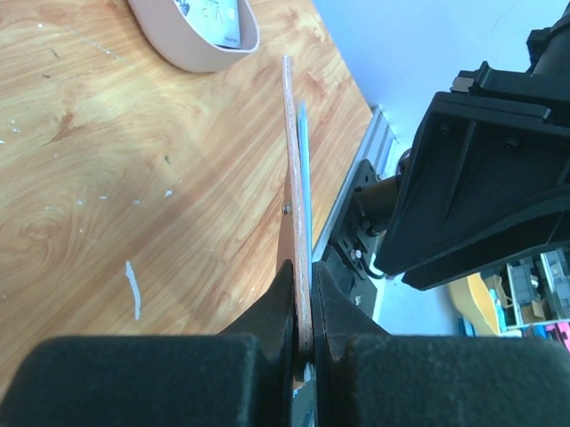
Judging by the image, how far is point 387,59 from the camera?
679 millimetres

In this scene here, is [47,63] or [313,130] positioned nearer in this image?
[47,63]

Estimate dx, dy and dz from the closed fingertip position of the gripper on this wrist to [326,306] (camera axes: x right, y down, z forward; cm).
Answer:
(0.1, 0.3, -5.5)

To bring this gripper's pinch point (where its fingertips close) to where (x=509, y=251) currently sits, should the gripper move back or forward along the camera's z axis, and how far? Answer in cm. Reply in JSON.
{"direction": "forward", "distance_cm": 3.2}

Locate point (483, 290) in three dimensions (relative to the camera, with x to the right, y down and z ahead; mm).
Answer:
(415, 161, 774)

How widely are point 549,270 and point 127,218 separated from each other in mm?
4779

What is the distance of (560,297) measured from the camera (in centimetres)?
367.0

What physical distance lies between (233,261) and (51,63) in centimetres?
17.0

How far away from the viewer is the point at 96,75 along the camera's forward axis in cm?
25.1

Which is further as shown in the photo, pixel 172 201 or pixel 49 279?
pixel 172 201

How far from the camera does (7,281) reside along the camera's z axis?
7.11 inches

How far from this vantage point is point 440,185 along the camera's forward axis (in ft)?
0.55

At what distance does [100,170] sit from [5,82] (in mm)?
61

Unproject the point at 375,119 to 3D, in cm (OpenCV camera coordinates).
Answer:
(16.4, -16.9, 68.6)

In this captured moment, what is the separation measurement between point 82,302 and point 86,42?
16.6 centimetres

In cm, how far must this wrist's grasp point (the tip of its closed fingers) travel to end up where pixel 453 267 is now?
9.4

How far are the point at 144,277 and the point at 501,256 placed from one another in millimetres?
199

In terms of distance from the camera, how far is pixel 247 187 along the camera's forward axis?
13.30 inches

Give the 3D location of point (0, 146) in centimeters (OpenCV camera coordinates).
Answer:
(-13.9, -3.3, 19.6)

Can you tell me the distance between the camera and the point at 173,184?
273 millimetres

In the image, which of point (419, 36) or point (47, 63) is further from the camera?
point (419, 36)

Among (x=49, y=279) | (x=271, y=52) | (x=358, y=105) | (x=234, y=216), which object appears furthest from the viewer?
(x=358, y=105)

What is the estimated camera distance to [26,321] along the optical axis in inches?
7.13

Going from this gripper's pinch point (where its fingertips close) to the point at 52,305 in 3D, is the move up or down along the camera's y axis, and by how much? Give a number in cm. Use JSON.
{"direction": "down", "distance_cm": 2.5}

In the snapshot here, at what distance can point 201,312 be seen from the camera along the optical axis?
0.26m

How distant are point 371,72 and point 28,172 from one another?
2.059ft

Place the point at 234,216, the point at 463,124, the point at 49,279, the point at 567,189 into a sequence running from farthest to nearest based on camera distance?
1. the point at 234,216
2. the point at 49,279
3. the point at 463,124
4. the point at 567,189
